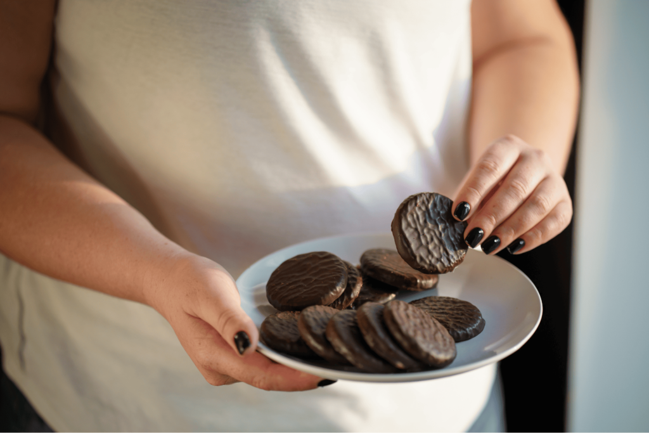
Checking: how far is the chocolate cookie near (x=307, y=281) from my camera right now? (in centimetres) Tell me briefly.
The chocolate cookie near (x=307, y=281) sits 39.1 cm from the camera.
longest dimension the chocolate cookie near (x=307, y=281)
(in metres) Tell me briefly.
Judging from the image, the chocolate cookie near (x=307, y=281) is about 0.062 m long.
